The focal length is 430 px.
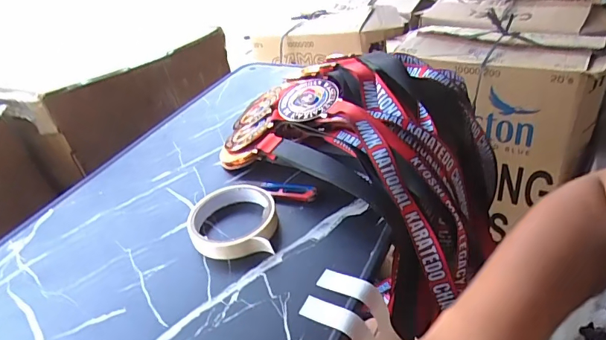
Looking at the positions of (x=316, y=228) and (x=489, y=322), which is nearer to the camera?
(x=489, y=322)

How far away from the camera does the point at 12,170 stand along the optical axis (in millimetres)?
699

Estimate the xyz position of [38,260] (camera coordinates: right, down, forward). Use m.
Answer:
(-0.278, 0.094, 0.453)

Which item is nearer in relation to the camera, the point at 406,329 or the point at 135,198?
the point at 406,329

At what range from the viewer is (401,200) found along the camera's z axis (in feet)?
1.379

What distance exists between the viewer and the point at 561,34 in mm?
1071

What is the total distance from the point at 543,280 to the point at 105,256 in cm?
39.2

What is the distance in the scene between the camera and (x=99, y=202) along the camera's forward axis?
0.521 m

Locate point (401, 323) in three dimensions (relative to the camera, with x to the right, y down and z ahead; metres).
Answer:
(0.105, 0.163, 0.459)

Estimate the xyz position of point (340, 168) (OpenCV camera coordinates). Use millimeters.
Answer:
(39, -2, 447)

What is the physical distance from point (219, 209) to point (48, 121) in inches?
14.13

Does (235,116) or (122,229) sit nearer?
(122,229)

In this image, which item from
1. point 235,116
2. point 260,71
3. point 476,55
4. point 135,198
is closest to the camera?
point 135,198

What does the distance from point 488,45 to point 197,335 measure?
98.1cm

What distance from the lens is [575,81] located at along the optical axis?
35.74 inches

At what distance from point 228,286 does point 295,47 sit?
4.019 ft

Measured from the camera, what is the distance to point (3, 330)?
1.244 ft

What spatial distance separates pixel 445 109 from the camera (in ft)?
1.750

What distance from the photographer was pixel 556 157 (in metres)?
1.047

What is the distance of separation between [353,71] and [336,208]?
193mm

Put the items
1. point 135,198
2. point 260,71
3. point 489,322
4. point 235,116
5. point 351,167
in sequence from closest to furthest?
point 489,322
point 351,167
point 135,198
point 235,116
point 260,71

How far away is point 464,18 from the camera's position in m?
1.316

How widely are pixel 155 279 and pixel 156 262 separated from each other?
2.2 centimetres
